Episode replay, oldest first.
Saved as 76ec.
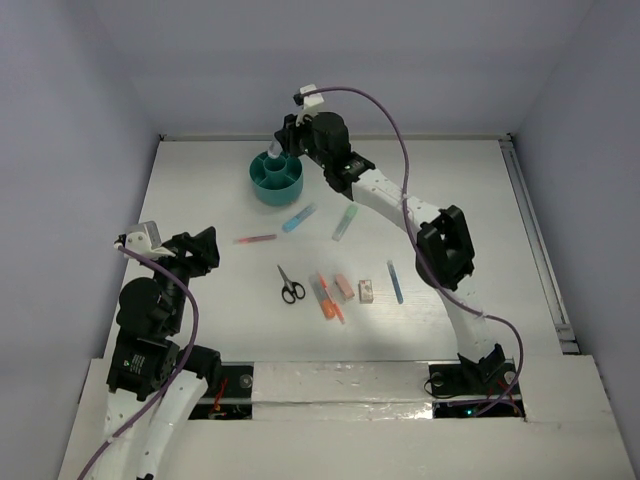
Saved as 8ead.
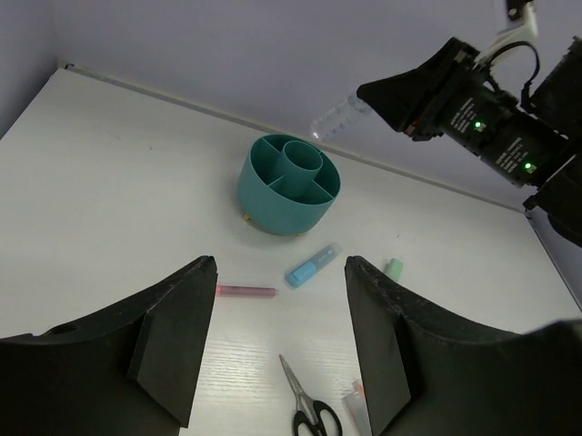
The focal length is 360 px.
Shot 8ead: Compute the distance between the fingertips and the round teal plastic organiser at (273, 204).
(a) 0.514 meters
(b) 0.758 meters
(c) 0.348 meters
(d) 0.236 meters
(c) 0.348 meters
